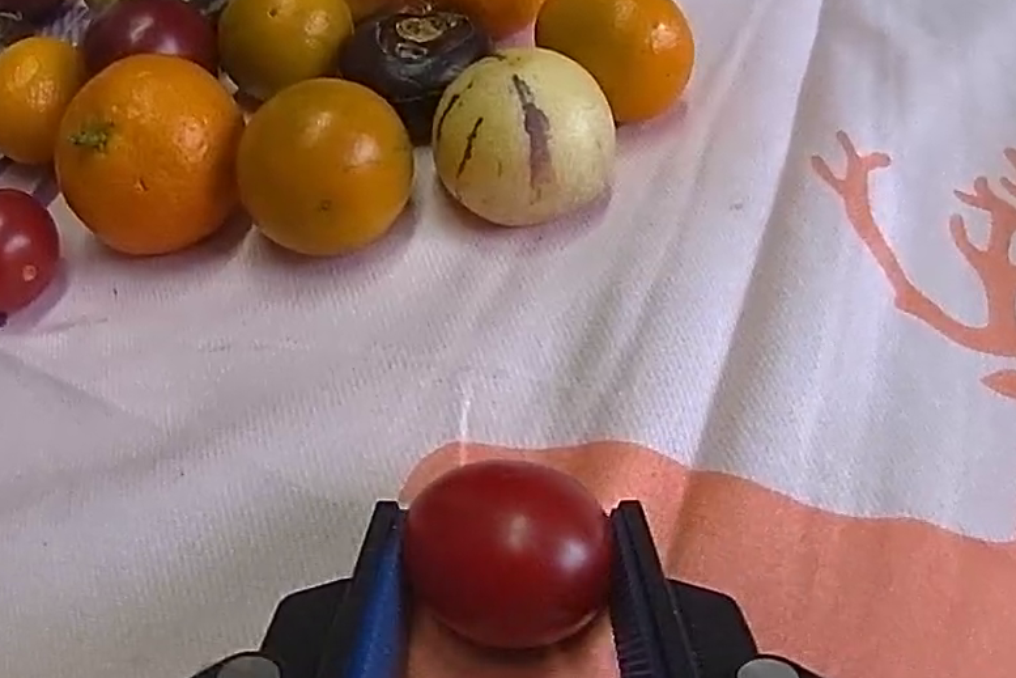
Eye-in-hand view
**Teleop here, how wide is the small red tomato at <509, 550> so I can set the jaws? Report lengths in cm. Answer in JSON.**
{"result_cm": 2.9}

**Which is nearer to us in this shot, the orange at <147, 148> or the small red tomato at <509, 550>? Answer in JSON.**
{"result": "small red tomato"}

